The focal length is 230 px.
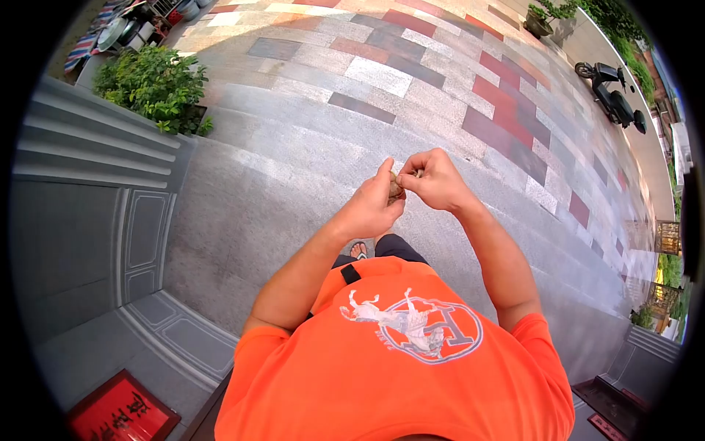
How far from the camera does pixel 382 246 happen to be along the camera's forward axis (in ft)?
2.885

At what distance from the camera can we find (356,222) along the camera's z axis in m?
0.316

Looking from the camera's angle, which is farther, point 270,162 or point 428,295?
point 270,162

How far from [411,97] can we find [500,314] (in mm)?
1954

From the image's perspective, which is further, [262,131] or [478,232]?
[262,131]

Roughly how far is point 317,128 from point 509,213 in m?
1.710

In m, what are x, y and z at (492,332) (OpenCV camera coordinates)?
(0.188, 0.148, 0.243)

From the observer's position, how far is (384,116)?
174.7 centimetres

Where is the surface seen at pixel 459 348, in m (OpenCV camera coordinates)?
(0.123, 0.147, 0.217)

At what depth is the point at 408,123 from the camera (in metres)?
1.745

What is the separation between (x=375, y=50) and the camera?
175.8 cm

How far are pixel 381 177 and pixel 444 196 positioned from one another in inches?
3.92

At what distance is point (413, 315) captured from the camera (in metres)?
0.311

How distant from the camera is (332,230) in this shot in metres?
0.322

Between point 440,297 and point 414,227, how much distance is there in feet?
3.526

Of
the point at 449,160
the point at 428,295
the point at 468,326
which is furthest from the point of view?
the point at 428,295

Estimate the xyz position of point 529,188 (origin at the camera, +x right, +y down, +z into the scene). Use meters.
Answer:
(1.783, -0.370, 1.786)

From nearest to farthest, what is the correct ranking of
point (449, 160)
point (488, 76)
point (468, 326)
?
1. point (468, 326)
2. point (449, 160)
3. point (488, 76)

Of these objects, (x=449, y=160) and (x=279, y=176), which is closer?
(x=449, y=160)

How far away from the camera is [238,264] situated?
1393 mm

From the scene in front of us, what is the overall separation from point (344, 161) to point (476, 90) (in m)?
1.619

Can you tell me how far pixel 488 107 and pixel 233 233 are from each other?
2.506 metres

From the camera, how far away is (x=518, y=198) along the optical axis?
1683 millimetres
